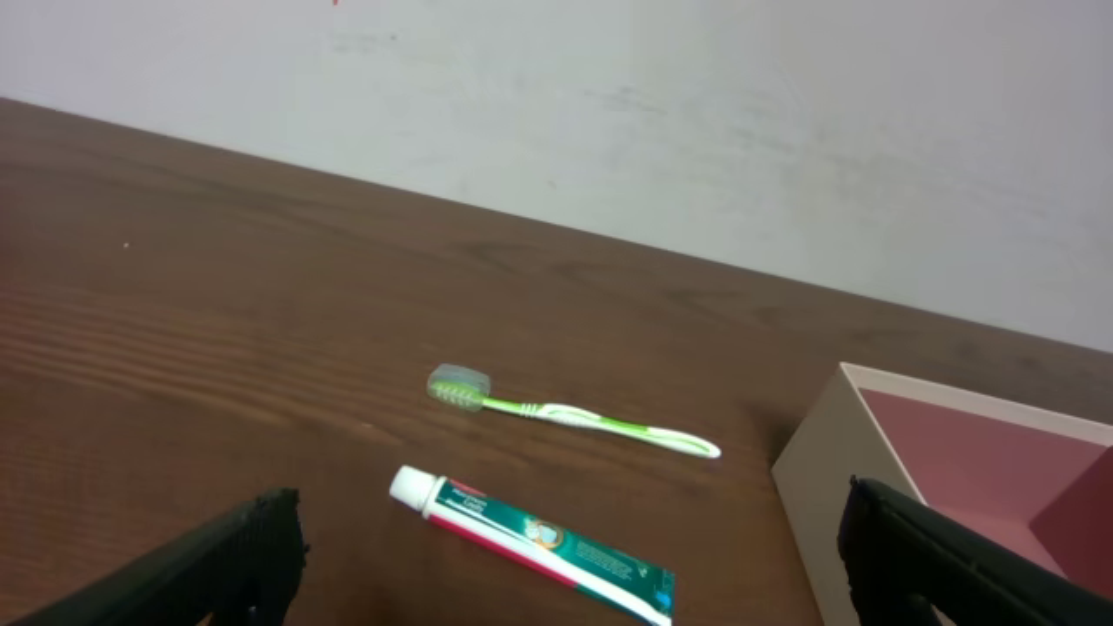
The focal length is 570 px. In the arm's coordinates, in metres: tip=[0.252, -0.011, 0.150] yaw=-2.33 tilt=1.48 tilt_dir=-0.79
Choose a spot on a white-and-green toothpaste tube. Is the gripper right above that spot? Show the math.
White-and-green toothpaste tube: at (531, 543)
Where the gripper would land: below the picture
Gap right in the picture ≈ 0.027 m
Gap up in the picture ≈ 0.105 m
Picture right, in the arm's axes = (cos(yaw), sin(yaw)) = (cos(-2.33), sin(-2.33)) = (-0.688, -0.725)
Picture up, in the arm's axes = (-sin(yaw), cos(yaw)) = (0.725, -0.688)
Move = gap right × picture right + gap up × picture up = 0.027 × (-0.688, -0.725) + 0.105 × (0.725, -0.688) = (0.058, -0.092) m
Goal = tip + move = (0.252, -0.011) + (0.058, -0.092) = (0.310, -0.103) m
Length of the move = √(0.058² + (-0.092)²) = 0.109 m
Lined up (within 0.02 m)? 0.109 ≥ 0.02, so no
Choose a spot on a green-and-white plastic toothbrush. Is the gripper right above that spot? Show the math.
Green-and-white plastic toothbrush: at (557, 412)
Where the gripper would land: below the picture
Gap right in the picture ≈ 0.042 m
Gap up in the picture ≈ 0.208 m
Picture right, in the arm's axes = (cos(yaw), sin(yaw)) = (cos(-2.33), sin(-2.33)) = (-0.688, -0.725)
Picture up, in the arm's axes = (-sin(yaw), cos(yaw)) = (0.725, -0.688)
Move = gap right × picture right + gap up × picture up = 0.042 × (-0.688, -0.725) + 0.208 × (0.725, -0.688) = (0.122, -0.174) m
Goal = tip + move = (0.252, -0.011) + (0.122, -0.174) = (0.374, -0.185) m
Length of the move = √(0.122² + (-0.174)²) = 0.213 m
Lined up (within 0.02 m)? 0.213 ≥ 0.02, so no
